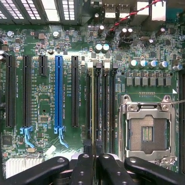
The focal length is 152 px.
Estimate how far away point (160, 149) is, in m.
0.20
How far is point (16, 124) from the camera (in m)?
0.19
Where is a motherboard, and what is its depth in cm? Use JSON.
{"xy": [46, 148], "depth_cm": 19.5}
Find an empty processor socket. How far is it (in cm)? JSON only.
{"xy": [147, 133], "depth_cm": 19.8}
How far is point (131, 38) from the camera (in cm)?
18.9
